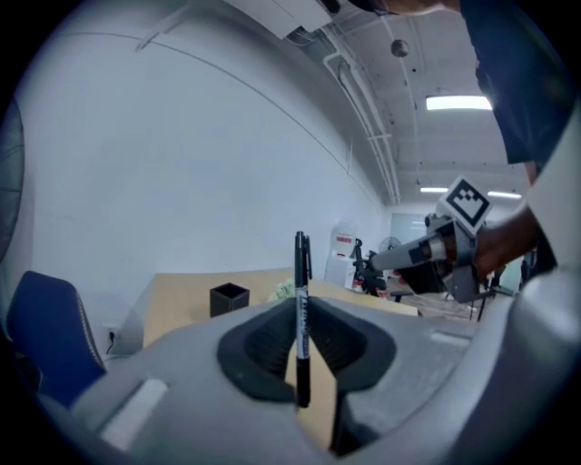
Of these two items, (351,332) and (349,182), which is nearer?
(351,332)

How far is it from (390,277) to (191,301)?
17.696 feet

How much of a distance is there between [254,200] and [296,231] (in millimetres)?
507

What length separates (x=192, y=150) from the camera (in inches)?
23.45

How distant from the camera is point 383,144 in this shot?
197.0cm

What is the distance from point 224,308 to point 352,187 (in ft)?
7.905

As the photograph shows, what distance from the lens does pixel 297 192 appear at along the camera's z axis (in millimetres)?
1245

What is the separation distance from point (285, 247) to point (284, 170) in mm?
670

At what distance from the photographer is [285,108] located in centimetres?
102.4

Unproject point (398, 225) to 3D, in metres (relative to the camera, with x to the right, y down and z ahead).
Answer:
(3.744, -0.206, 4.372)

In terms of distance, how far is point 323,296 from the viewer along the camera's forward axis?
2.302 ft

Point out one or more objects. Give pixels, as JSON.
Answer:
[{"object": "black marker", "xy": [302, 310]}]

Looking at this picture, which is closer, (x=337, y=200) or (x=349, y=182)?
(x=337, y=200)

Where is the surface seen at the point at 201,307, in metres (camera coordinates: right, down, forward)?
(-0.352, 0.280, 0.406)

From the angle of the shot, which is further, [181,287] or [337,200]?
[337,200]

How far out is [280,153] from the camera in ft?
3.481

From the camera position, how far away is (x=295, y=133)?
1.154 m

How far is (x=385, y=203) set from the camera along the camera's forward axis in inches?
187.92
